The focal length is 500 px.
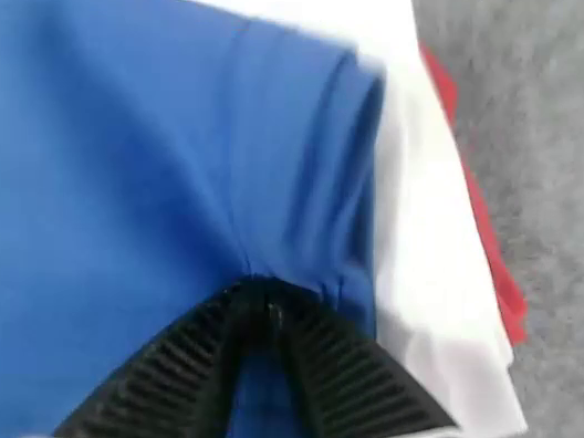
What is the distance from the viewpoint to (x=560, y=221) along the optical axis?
173 millimetres

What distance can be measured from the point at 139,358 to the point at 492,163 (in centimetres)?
12.8

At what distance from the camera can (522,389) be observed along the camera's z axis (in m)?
0.182

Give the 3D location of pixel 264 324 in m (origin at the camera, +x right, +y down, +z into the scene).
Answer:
(-0.007, 0.026, 0.125)

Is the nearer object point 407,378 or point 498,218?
point 407,378

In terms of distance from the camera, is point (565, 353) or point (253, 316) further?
point (565, 353)

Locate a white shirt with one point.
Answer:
(429, 244)

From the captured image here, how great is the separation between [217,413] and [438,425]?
0.134ft

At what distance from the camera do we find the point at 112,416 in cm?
8.5

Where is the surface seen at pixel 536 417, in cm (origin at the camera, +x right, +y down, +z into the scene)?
(9.0, 7.3, 18.3)

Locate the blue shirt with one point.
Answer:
(93, 166)

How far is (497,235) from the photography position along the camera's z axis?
0.570 feet

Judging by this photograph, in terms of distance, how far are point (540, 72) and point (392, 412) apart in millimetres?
129

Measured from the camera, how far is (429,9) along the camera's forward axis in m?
0.160

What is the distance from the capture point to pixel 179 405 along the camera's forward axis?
0.294 ft

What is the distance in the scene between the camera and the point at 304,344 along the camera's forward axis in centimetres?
10.6

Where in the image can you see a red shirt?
(498, 271)

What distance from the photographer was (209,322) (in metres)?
0.112

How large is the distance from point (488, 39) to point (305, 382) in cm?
12.7

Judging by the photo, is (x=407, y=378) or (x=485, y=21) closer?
(x=407, y=378)
